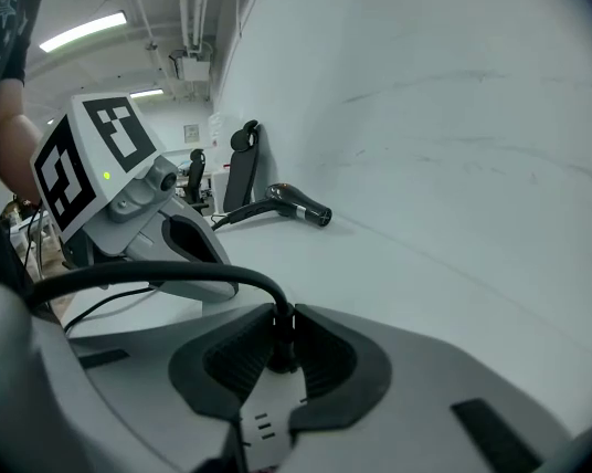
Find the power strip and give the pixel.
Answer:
[262,428]

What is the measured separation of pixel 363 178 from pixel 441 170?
6.75 inches

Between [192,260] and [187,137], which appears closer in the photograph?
[192,260]

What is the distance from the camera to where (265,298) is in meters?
0.155

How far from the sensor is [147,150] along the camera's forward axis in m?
0.089

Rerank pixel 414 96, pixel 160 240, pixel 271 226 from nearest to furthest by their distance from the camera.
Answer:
pixel 160 240
pixel 414 96
pixel 271 226

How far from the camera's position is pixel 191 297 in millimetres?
129

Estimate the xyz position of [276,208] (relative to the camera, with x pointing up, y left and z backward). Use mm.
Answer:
(76, 52, -445)

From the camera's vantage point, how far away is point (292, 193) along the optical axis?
0.423 meters

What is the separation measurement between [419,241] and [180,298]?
399 millimetres

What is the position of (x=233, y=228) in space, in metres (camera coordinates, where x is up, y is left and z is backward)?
(0.019, 0.154, -0.394)

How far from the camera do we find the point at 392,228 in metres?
0.325

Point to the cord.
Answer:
(158, 273)

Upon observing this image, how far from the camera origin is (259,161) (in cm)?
97.7

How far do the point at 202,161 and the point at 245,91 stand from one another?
51.03 inches

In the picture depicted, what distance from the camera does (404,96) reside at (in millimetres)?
218

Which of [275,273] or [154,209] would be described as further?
[275,273]

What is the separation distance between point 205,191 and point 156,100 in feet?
11.033

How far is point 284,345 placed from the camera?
11.0 centimetres
